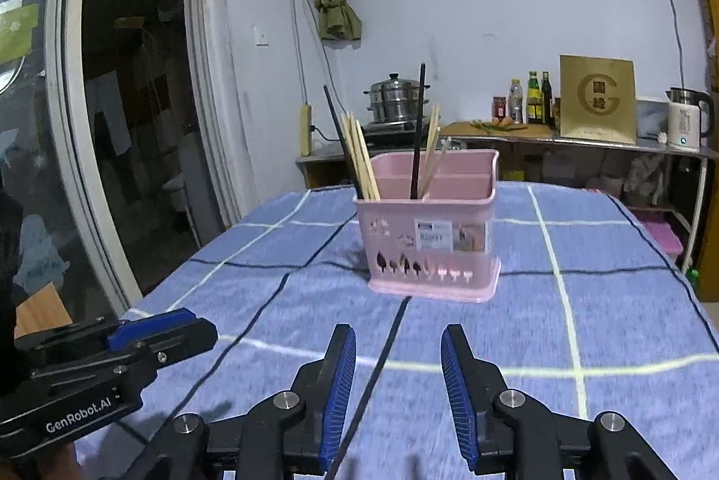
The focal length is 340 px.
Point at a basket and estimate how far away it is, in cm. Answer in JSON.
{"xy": [430, 246], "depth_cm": 34.4}
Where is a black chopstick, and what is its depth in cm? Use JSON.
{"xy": [414, 182], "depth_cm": 34.3}
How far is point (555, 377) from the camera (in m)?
0.24
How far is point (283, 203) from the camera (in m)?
0.73
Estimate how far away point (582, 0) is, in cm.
108.7
